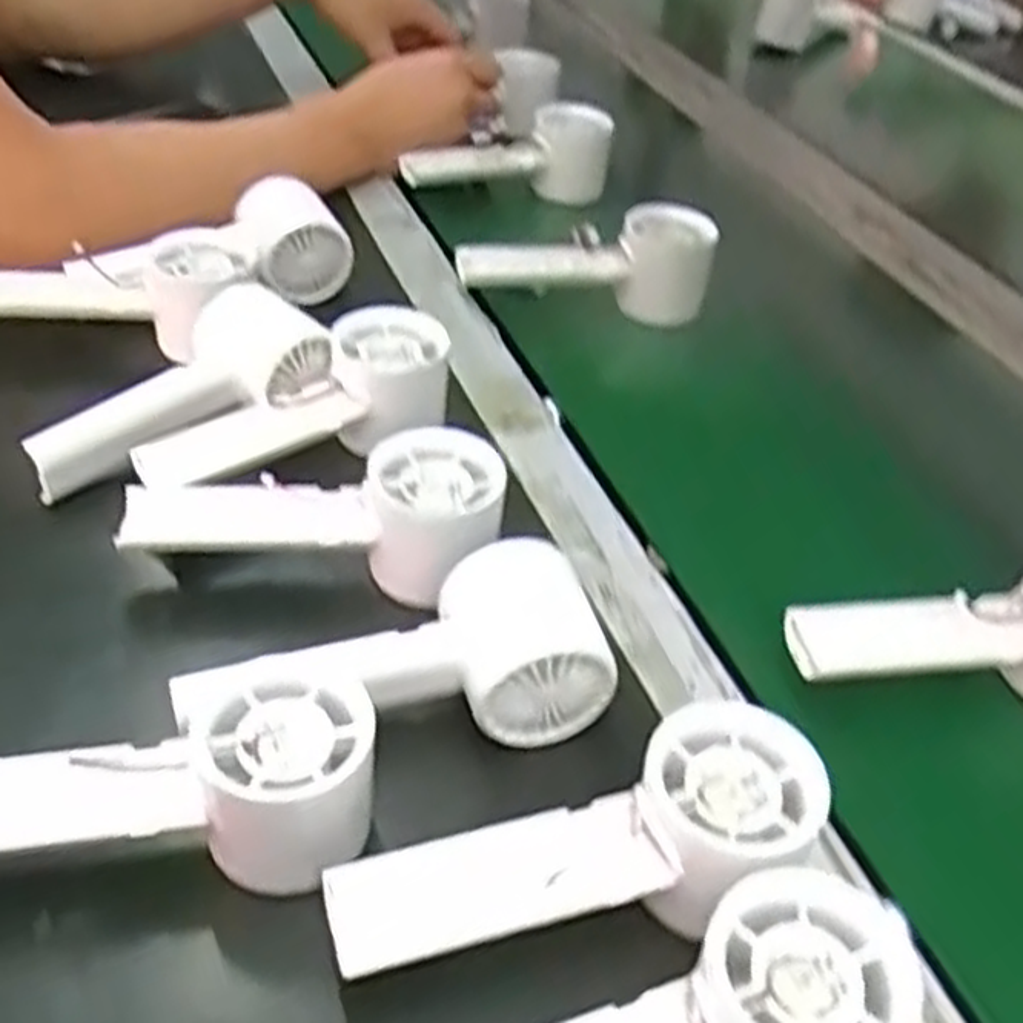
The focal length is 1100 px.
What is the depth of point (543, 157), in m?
0.782
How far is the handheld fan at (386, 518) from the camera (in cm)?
47.4
